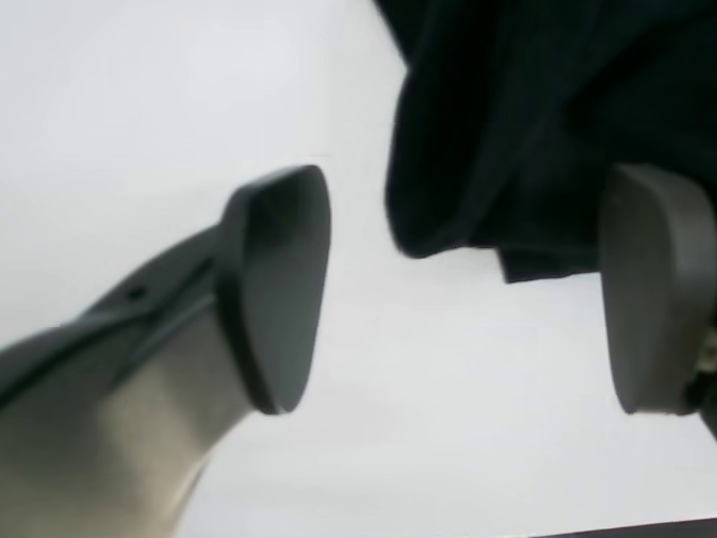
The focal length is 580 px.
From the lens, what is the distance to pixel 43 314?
26.0cm

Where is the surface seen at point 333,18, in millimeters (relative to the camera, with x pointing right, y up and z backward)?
(-5, 59, -137)

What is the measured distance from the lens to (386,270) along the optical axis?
17.3 centimetres

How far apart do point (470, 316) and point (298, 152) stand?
0.067 metres

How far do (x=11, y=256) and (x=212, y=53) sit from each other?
136 millimetres

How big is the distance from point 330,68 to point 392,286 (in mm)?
64

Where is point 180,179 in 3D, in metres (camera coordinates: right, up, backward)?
(-0.051, 0.027, -0.187)

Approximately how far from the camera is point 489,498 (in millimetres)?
211

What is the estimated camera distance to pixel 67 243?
8.98 inches

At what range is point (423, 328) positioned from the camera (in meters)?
0.179

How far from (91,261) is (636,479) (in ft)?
0.664

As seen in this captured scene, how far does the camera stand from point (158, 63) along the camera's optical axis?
0.167 m

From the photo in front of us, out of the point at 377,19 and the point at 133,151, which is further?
the point at 133,151

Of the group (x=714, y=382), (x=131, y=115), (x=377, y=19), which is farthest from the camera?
(x=131, y=115)

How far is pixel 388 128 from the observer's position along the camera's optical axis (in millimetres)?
147

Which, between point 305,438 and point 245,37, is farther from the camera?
point 305,438

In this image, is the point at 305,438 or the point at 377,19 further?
the point at 305,438

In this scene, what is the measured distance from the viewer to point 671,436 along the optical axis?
16.2cm

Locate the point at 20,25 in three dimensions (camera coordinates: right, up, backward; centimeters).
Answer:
(-9.2, 6.9, -18.0)

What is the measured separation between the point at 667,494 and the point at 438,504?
0.280 feet

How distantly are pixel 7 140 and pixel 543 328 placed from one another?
0.181m

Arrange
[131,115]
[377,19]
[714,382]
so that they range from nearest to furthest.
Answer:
[714,382] → [377,19] → [131,115]

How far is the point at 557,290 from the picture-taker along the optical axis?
15.1cm
